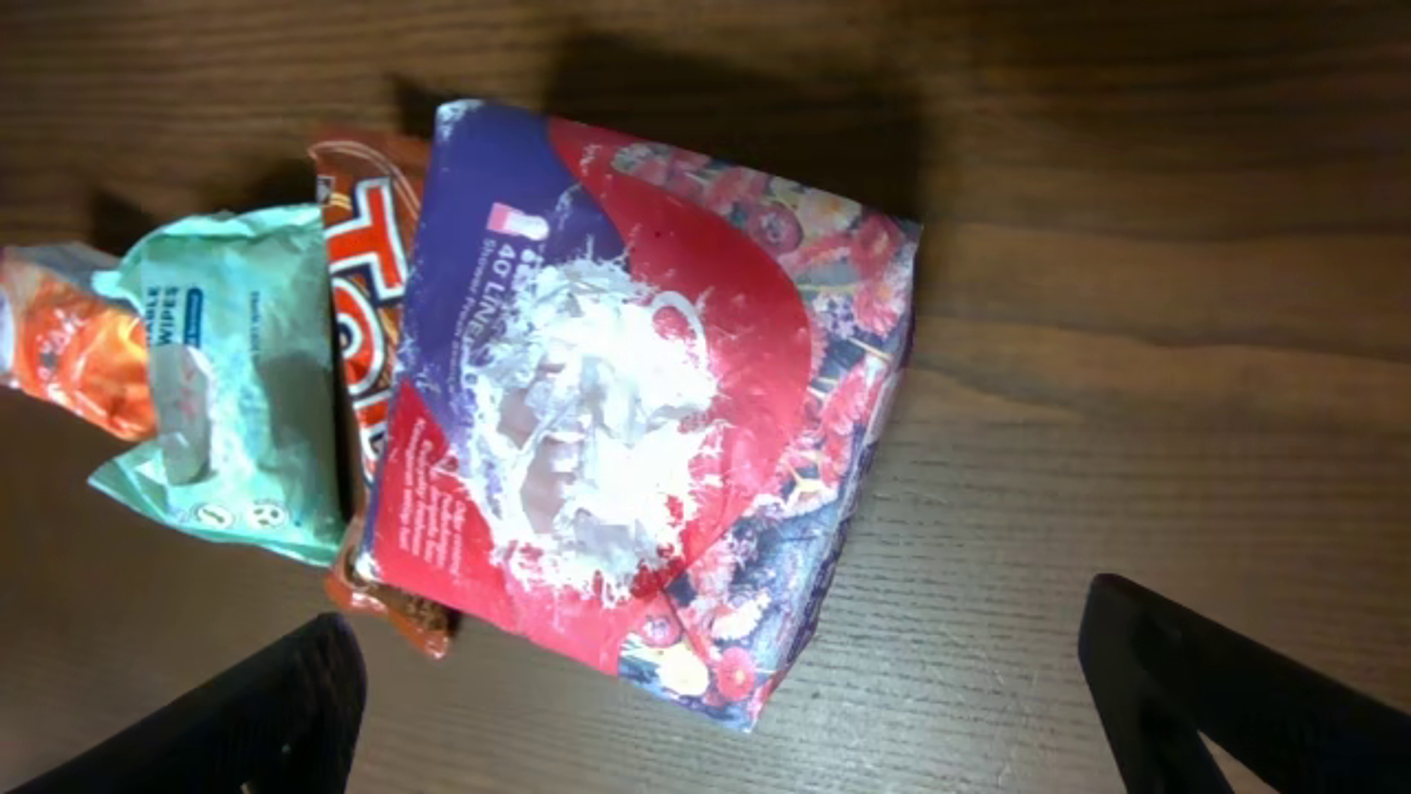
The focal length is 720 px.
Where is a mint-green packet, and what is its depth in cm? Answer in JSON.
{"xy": [232, 477], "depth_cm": 22.9}
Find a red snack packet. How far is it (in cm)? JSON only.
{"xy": [369, 164], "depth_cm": 19.5}
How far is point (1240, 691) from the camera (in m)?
0.067
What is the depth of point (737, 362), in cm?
15.3
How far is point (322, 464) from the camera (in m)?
0.249
